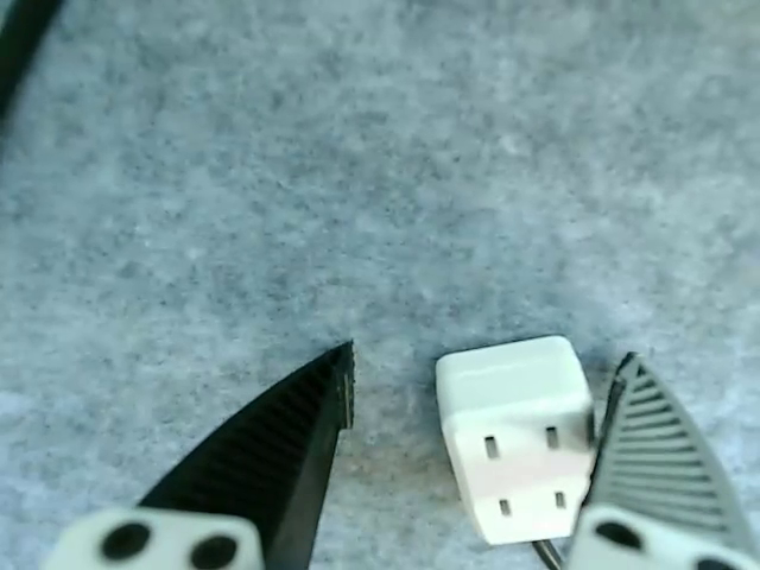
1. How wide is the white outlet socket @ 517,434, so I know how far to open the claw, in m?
0.029m.
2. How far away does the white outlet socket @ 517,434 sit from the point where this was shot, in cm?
10.5cm.
